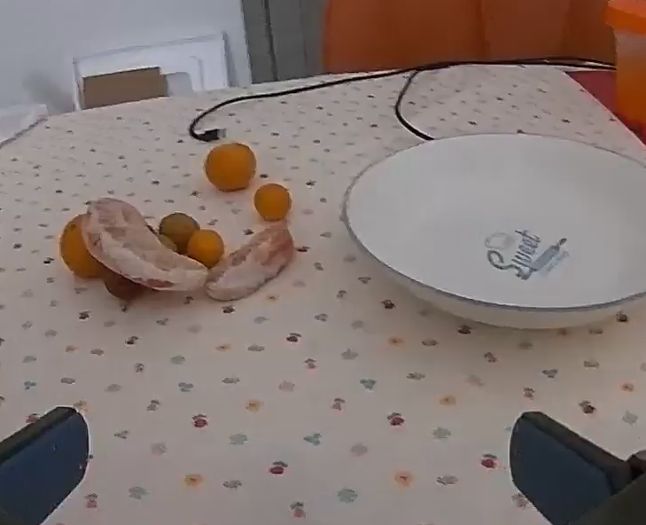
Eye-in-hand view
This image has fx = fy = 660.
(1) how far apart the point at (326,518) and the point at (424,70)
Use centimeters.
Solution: About 57.4 centimeters apart.
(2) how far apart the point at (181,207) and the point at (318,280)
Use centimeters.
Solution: About 14.8 centimeters apart.
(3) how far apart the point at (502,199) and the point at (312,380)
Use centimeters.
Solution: About 19.6 centimeters apart.
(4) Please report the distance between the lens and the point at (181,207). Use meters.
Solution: Roughly 0.482 meters.
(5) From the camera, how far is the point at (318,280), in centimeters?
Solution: About 38.8 centimeters.
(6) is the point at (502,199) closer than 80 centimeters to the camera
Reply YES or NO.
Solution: YES
